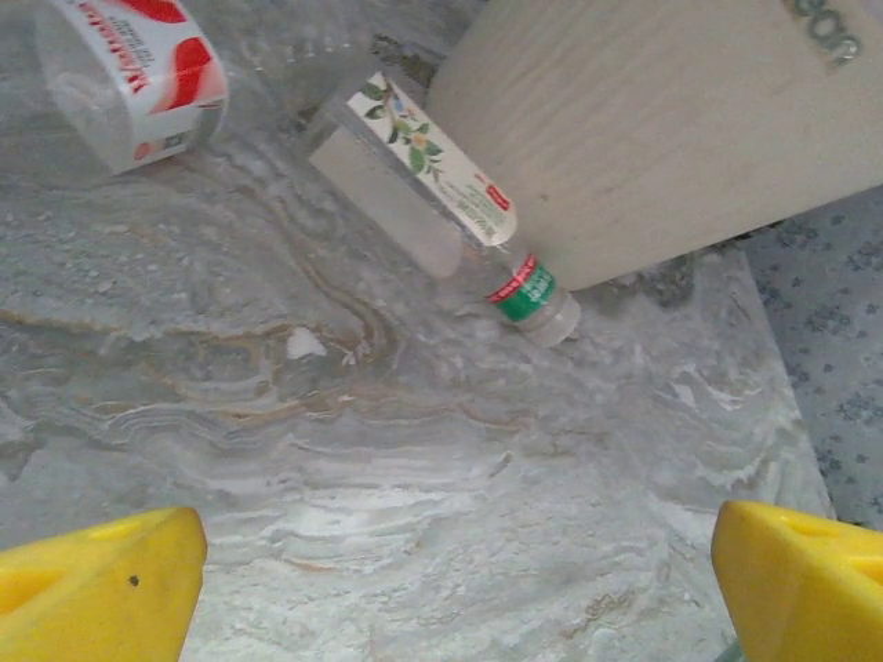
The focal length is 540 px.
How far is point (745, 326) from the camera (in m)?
0.608
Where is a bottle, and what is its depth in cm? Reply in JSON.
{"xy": [378, 148], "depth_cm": 29.0}
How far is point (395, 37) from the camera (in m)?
0.403
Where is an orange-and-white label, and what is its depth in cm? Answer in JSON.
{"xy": [163, 68], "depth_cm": 22.5}
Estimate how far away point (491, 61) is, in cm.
32.5
